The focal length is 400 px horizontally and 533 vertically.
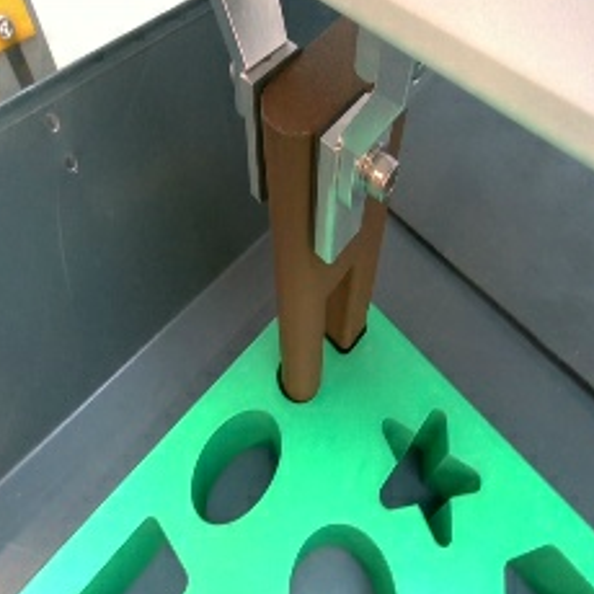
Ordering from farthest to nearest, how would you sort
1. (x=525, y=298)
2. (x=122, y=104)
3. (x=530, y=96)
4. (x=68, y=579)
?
(x=525, y=298) > (x=122, y=104) > (x=68, y=579) > (x=530, y=96)

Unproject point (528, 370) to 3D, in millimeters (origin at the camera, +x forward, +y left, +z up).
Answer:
(311, -175, -42)

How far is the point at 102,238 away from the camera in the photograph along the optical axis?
253 mm

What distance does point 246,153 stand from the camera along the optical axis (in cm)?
31.0

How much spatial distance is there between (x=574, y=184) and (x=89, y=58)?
32.7cm

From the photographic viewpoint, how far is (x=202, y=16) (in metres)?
0.246

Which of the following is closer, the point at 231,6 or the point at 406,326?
the point at 231,6

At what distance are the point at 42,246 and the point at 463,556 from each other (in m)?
0.263

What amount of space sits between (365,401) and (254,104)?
0.512ft

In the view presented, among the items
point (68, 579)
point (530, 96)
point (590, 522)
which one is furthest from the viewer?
point (590, 522)

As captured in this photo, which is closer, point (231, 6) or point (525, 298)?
point (231, 6)

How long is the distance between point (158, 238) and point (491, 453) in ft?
0.772

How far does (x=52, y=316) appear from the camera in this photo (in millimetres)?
247

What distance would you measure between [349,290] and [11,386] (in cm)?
21.2

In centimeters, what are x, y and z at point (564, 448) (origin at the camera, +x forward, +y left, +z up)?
(28.6, -18.6, -7.9)

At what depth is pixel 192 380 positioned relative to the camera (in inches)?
11.61

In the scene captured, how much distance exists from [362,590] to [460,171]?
0.248m

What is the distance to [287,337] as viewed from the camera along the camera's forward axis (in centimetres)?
18.6

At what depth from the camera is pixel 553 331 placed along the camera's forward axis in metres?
0.307

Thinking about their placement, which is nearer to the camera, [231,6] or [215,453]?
[231,6]

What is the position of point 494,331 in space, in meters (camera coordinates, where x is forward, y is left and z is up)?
(0.324, -0.157, -0.021)

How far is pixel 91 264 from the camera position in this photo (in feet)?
0.831

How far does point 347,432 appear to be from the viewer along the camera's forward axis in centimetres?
23.2
